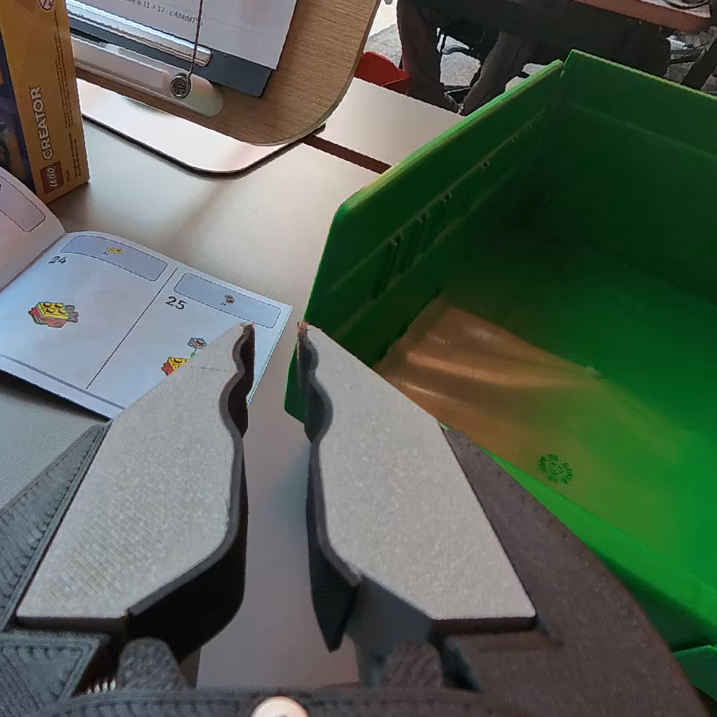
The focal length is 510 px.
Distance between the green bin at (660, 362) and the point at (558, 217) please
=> 0.125 m
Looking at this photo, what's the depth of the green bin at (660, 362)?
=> 0.319 m
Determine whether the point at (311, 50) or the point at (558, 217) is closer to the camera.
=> The point at (311, 50)
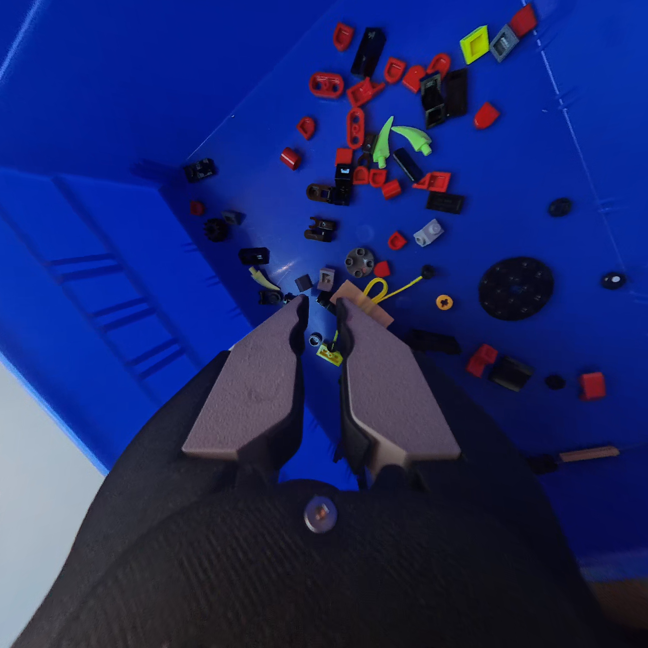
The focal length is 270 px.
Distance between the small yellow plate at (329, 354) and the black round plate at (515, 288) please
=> 0.104 m
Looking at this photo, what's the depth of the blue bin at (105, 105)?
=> 0.104 m
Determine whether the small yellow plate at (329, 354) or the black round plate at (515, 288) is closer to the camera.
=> The black round plate
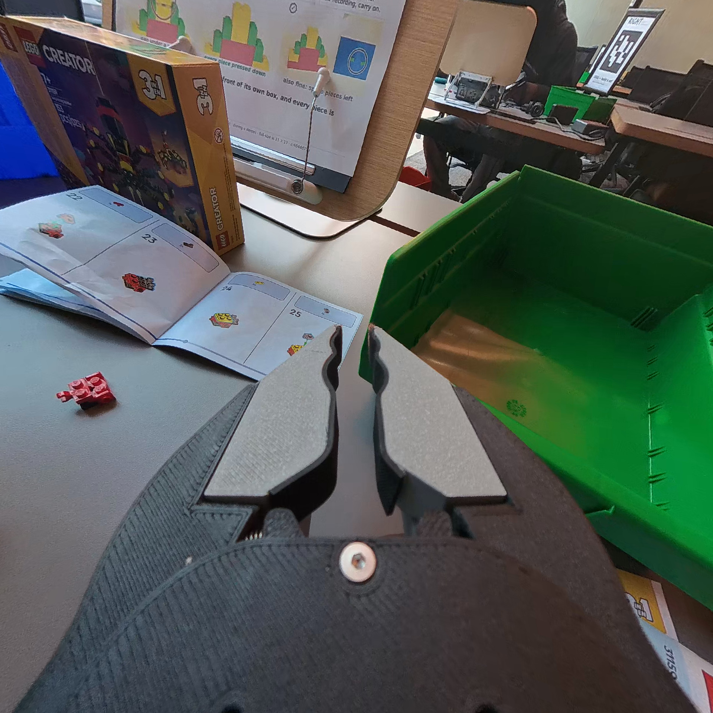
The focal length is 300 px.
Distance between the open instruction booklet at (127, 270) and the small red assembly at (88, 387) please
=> 0.098 m
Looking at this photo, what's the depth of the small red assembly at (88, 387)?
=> 0.179 m
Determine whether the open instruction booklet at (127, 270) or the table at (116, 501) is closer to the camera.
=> The table
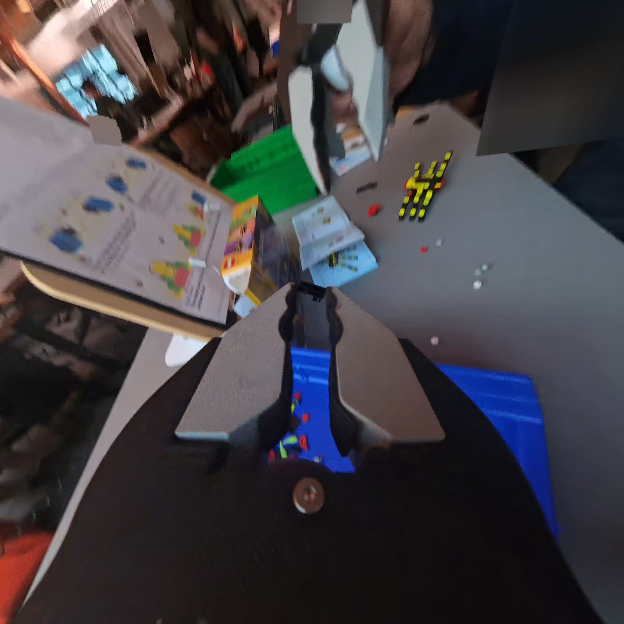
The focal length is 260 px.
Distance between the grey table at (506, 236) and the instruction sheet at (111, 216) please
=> 0.503 m
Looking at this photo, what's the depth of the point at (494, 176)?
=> 0.411 m
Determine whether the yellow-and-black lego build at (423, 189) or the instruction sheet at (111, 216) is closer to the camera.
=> The instruction sheet
